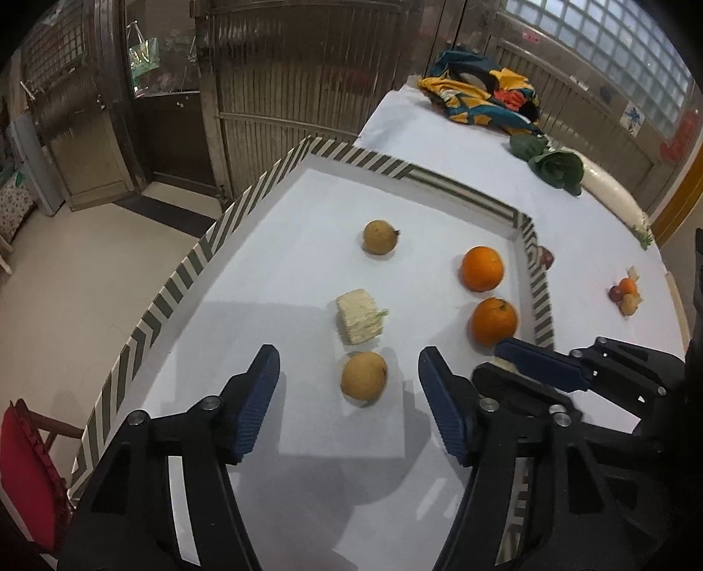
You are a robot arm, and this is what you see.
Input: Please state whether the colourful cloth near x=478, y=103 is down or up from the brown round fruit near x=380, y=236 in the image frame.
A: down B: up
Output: B
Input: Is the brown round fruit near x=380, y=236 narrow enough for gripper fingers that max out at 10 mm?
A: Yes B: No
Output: B
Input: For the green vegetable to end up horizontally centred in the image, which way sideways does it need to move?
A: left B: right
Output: A
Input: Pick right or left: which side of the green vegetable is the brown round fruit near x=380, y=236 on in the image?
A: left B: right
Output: A
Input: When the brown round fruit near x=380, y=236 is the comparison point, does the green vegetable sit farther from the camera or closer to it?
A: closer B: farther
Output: B
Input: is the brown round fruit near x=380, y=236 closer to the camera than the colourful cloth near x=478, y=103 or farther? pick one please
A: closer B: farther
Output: A
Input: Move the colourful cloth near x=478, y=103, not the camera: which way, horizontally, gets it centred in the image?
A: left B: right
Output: A
